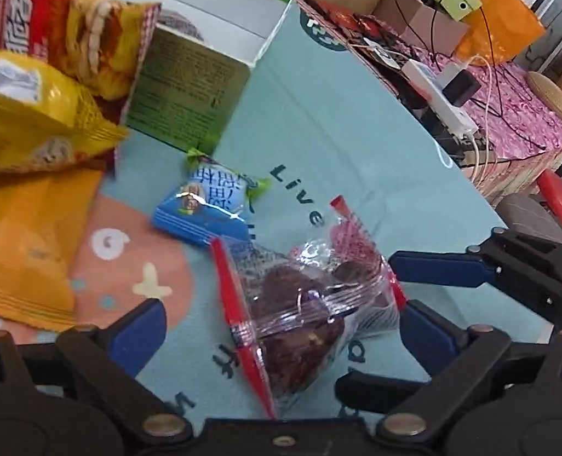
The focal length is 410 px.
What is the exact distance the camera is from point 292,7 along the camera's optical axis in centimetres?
47.6

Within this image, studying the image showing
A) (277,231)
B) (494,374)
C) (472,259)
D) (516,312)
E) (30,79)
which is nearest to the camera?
(494,374)

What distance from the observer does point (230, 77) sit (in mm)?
194

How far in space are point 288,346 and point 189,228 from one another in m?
0.075

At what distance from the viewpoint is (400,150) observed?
349 millimetres

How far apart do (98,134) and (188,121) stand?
0.210 ft

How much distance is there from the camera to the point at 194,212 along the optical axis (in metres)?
0.184

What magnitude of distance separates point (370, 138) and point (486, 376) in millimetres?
287

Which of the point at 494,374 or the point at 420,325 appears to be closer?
the point at 494,374

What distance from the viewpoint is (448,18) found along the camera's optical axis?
900 millimetres

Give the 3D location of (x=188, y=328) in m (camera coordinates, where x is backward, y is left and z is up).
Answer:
(-0.169, 0.040, -0.044)

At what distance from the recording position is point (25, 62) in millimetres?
131

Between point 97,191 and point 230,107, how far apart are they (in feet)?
0.269

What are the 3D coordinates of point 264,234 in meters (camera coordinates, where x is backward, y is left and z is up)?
(-0.221, 0.009, -0.004)

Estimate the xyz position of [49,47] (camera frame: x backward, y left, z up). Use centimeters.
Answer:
(-15.7, 11.1, 8.5)

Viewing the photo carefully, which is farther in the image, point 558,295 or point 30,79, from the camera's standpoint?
point 558,295

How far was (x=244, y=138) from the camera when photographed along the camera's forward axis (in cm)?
26.6

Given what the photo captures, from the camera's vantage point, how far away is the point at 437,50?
3.219 feet

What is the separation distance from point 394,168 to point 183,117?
7.22 inches

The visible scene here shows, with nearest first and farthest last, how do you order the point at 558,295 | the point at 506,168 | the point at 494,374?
the point at 494,374, the point at 558,295, the point at 506,168

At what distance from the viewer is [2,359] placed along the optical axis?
0.243 ft

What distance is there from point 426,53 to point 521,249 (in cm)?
88.3

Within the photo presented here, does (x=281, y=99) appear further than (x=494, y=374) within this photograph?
Yes
